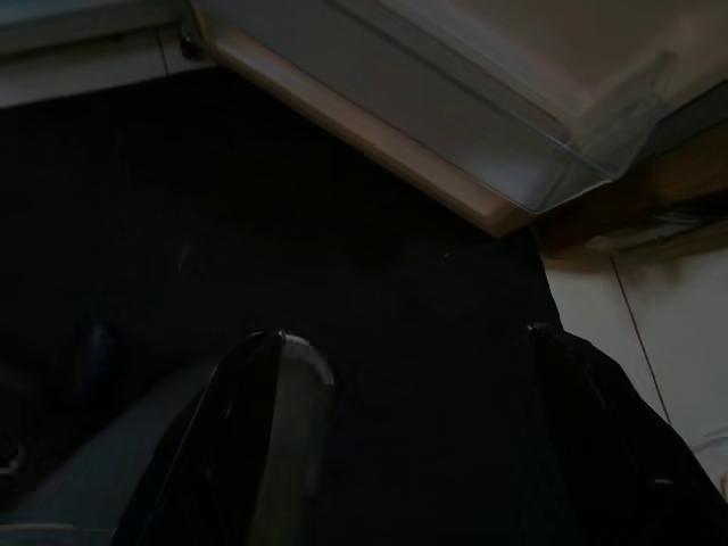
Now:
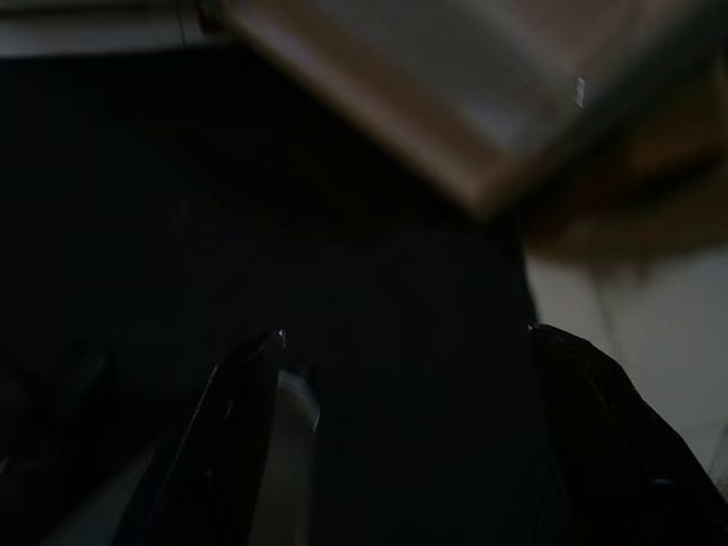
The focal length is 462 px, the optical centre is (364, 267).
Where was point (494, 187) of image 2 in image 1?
[507, 211]
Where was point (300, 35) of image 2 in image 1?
[290, 65]
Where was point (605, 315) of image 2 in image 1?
[633, 317]
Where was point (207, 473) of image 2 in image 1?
on the gripper
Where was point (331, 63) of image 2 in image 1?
[325, 91]
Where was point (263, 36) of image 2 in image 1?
[251, 68]
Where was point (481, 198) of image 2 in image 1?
[497, 220]
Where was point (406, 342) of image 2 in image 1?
[425, 367]
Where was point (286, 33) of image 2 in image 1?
[275, 63]
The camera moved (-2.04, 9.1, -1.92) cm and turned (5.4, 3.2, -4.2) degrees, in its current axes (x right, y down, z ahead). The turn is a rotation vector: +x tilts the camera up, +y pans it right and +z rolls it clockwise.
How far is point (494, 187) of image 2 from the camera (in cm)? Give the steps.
Match in image 1: (507, 211)
Lens distortion: small
Without the rotation = (507, 211) rotated by (-5.4, -3.2, 4.2) degrees = (480, 265)
Parallax in y = 265 − 187 = 78 px
Pixels from centre = 265 − 267 = -2 px
Depth = (focal length × move down − pixels from centre × move ahead) / parallax = (462 × 9.1 − (-2) × (-1.92)) / 78 = (4204.2 − 3.84) / 78 = 4200.36 / 78 = 53.9 cm
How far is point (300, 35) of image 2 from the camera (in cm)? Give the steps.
Match in image 1: (290, 65)
Lens distortion: small
Without the rotation = (290, 65) rotated by (-5.4, -3.2, 4.2) degrees = (280, 108)
Parallax in y = 108 − 35 = 73 px
Pixels from centre = 108 − 267 = -159 px
Depth = (focal length × move down − pixels from centre × move ahead) / parallax = (462 × 9.1 − (-159) × (-1.92)) / 73 = (4204.2 − 305.28) / 73 = 3898.92 / 73 = 53.4 cm
